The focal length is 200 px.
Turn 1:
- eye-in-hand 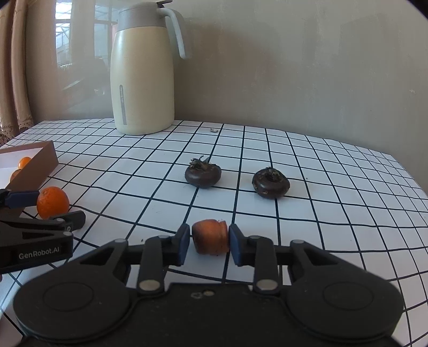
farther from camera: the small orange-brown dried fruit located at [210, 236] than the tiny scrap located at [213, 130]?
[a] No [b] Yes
a
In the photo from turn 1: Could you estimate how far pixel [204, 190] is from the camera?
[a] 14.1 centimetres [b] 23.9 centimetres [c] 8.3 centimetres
b
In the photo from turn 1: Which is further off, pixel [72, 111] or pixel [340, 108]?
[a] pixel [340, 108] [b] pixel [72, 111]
b
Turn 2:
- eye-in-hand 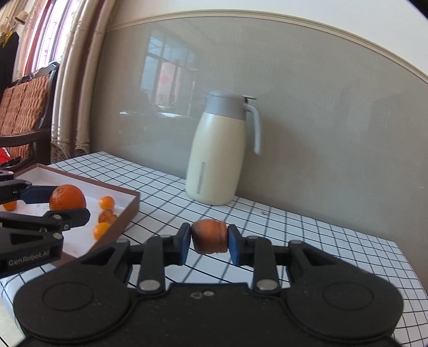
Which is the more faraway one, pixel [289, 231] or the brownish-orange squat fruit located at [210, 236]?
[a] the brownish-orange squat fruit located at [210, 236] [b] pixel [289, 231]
b
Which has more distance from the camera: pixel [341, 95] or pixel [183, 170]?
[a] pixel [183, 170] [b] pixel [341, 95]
a
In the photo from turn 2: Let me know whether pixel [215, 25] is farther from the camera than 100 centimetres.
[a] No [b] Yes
a
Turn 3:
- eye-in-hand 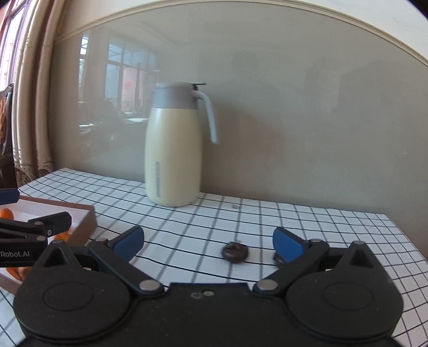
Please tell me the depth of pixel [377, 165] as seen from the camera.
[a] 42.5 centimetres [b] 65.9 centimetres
a
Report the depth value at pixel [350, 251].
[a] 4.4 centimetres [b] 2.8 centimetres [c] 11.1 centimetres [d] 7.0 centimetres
d
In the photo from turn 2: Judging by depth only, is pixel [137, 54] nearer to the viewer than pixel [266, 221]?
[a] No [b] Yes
a
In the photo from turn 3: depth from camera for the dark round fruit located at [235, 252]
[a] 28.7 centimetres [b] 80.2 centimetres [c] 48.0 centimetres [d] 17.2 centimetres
a
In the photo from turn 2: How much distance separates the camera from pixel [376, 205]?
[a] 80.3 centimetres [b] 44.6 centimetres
b
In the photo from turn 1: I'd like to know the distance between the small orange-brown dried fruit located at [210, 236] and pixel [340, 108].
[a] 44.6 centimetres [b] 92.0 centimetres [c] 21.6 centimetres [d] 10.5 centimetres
a
